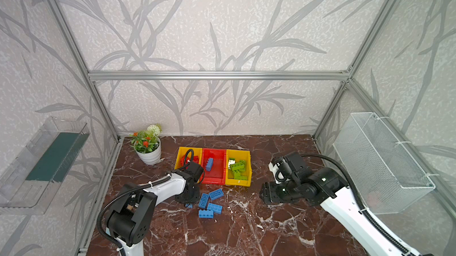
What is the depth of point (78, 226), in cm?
92.2
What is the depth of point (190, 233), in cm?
87.5
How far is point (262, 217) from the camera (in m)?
0.924
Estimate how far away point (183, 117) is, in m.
1.173
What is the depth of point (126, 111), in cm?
113.4
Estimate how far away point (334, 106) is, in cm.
107.6
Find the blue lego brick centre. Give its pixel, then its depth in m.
(216, 208), 0.933 m
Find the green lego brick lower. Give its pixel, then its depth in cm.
(238, 167), 104.3 cm
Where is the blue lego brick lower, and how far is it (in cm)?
(203, 213), 90.4 cm
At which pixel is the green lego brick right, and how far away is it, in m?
(237, 176), 1.028 m
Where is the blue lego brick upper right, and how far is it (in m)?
(217, 194), 0.967 m
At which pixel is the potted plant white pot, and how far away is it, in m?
(147, 144), 0.986 m
